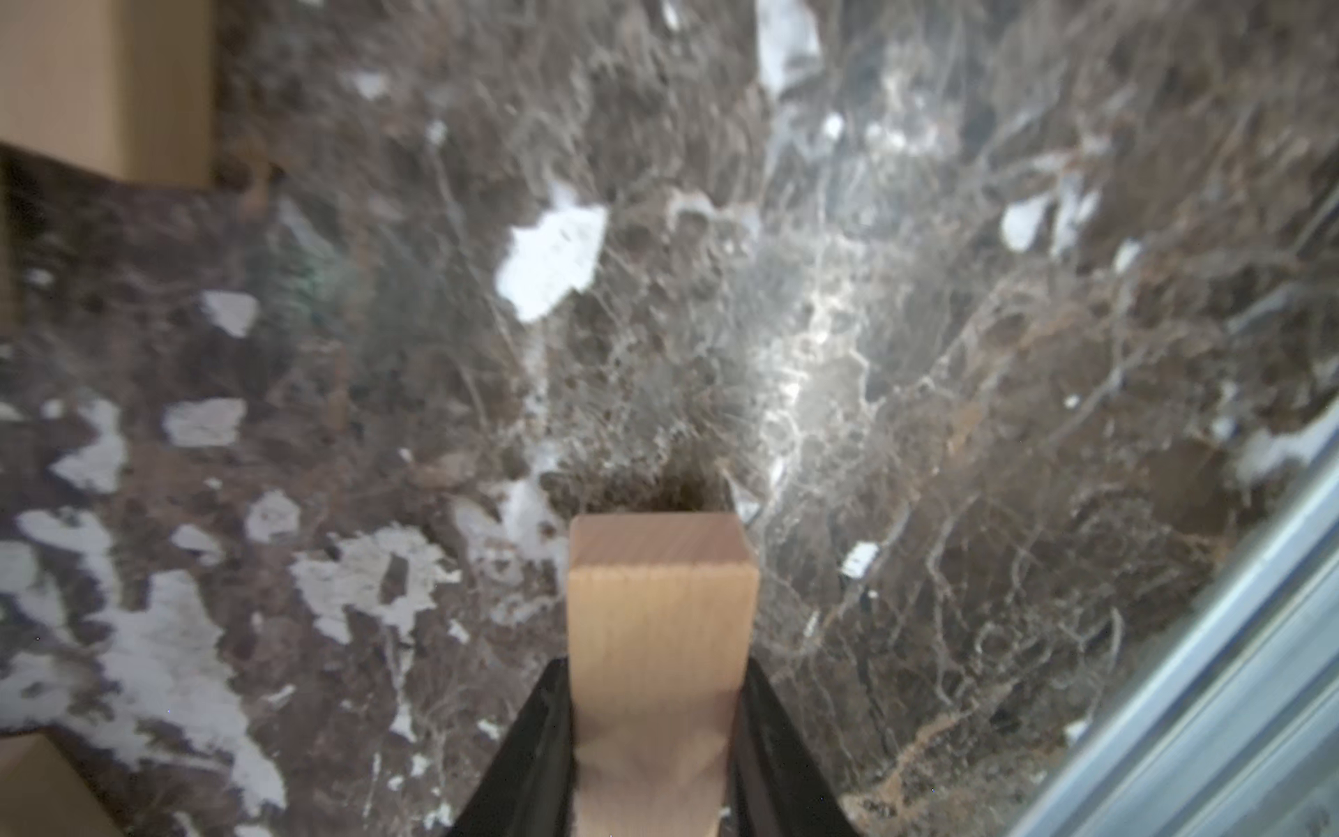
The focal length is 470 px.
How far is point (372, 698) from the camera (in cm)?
10.8
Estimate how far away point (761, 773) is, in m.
0.069
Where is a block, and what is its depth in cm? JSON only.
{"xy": [662, 573], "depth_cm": 7.0}
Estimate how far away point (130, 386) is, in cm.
8.2
